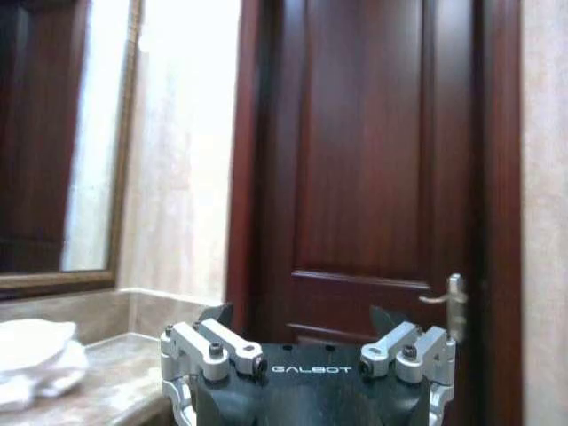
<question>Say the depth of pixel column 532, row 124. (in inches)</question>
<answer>Approximately 28.3 inches</answer>
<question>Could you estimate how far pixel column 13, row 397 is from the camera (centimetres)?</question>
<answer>Approximately 52.4 centimetres</answer>
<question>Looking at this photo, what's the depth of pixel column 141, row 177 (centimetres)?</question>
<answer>Approximately 103.3 centimetres</answer>
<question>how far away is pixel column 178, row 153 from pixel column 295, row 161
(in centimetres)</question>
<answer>Approximately 40.5 centimetres</answer>
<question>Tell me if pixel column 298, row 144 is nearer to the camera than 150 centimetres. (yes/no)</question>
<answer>Yes</answer>
